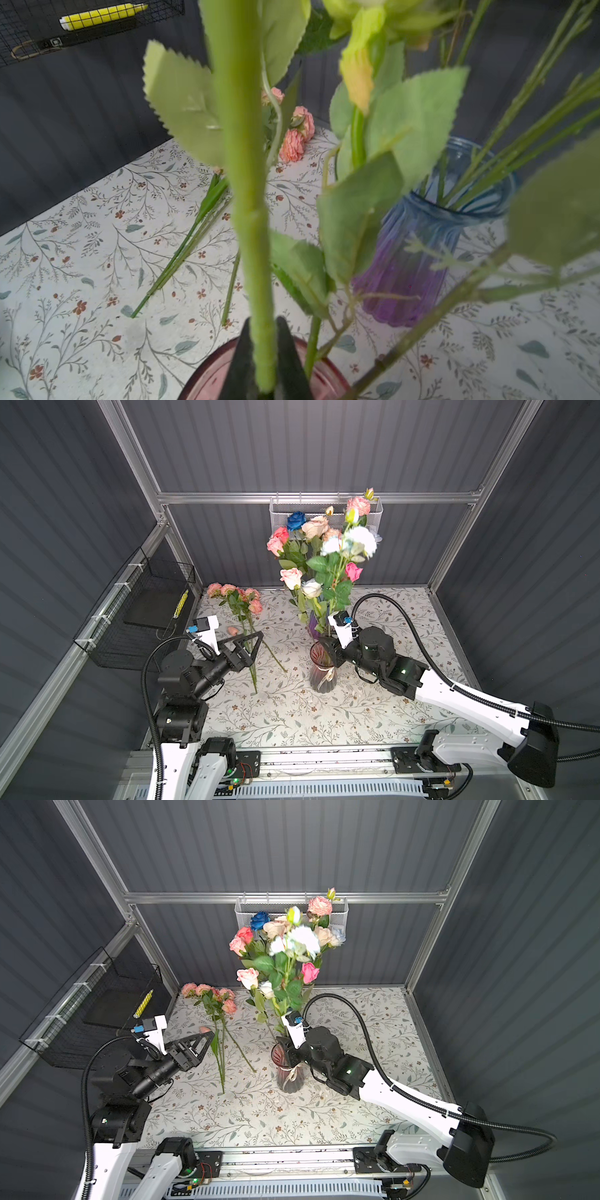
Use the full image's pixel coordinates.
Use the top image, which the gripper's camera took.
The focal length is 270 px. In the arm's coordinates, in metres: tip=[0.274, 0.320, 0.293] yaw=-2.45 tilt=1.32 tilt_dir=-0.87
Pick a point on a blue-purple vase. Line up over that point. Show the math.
Blue-purple vase: at (415, 261)
Where the gripper would land: (264, 332)
Offset right in the picture ≈ 0.146 m
Offset up in the picture ≈ 0.112 m
Picture right, in the arm's axes = (cos(yaw), sin(yaw)) = (cos(-2.45), sin(-2.45)) = (-0.770, -0.638)
Picture up, in the arm's axes = (-sin(yaw), cos(yaw)) = (0.638, -0.770)
Move = offset right * picture right + offset up * picture up = 0.146 * (-0.770, -0.638) + 0.112 * (0.638, -0.770) = (-0.041, -0.179) m
New position = tip + move = (0.274, 0.320) + (-0.041, -0.179) = (0.233, 0.141) m
Length of the move = sqrt((-0.041)^2 + (-0.179)^2) = 0.184 m
Lined up before the move (within 0.02 m)? 0.184 >= 0.02, so no
